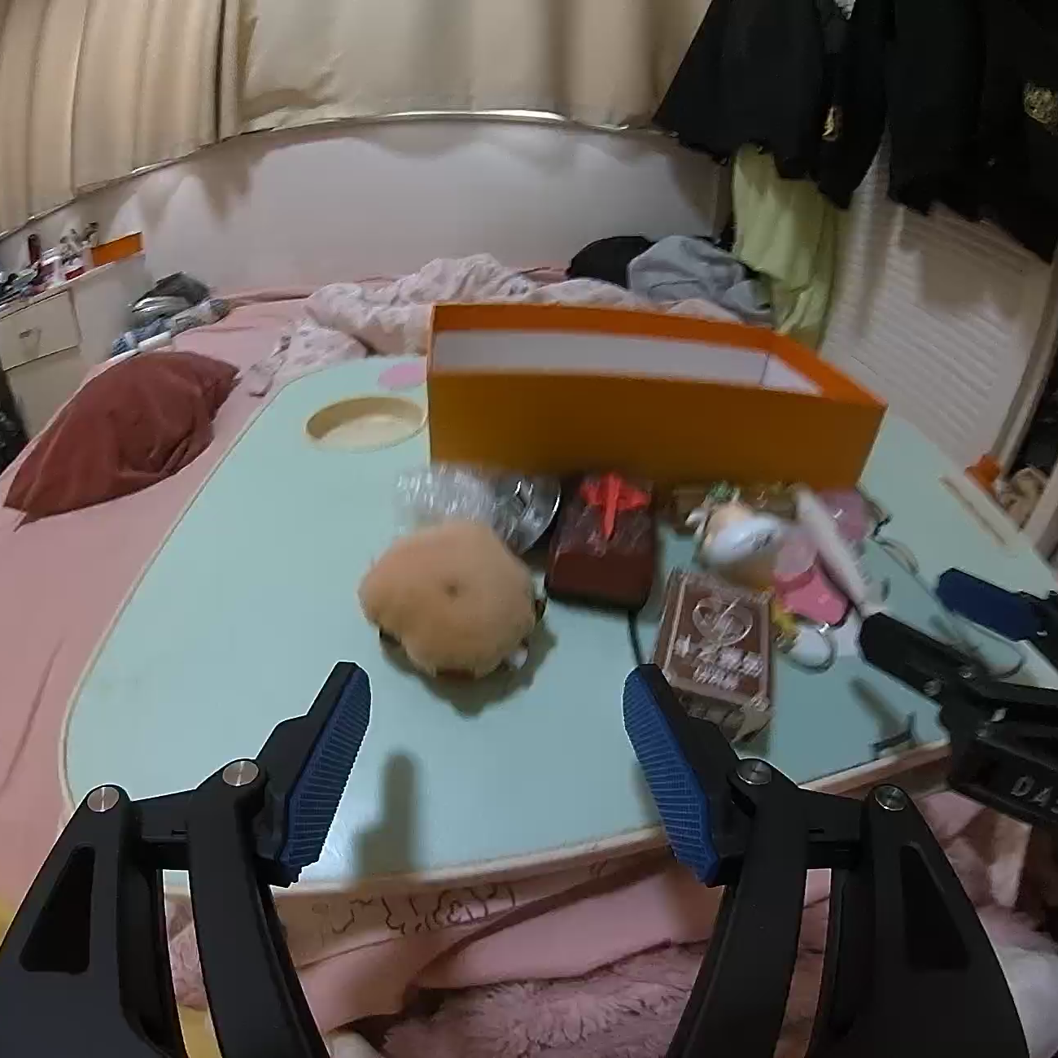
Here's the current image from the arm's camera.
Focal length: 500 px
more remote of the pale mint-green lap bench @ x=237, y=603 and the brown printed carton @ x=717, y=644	The pale mint-green lap bench.
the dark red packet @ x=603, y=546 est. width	1.4 inches.
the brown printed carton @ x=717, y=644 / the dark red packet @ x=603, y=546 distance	2.0 inches.
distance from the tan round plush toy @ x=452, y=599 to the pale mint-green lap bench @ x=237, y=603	3.8 inches.
